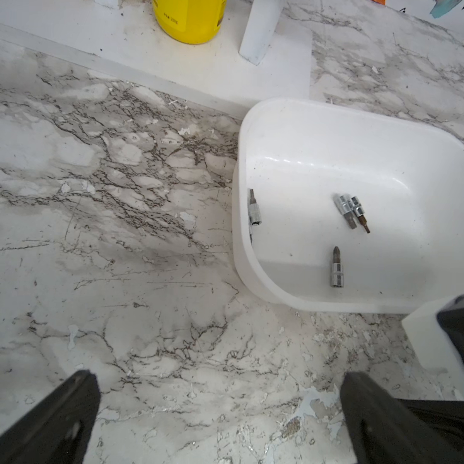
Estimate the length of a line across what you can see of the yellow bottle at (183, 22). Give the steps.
Actual size ≈ 6.4 cm
Edges: (157, 22), (221, 22)
Apparent size = 221 - 157 = 64 px
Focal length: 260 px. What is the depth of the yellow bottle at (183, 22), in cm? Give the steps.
Distance = focal length × actual size / apparent size = 260 × 6.4 / 64 = 26.0 cm
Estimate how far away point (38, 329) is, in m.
0.185
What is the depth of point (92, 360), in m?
0.187
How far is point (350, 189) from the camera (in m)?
0.284
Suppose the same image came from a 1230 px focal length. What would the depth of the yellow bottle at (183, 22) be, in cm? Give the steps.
Distance = focal length × actual size / apparent size = 1230 × 6.4 / 64 = 123.0 cm
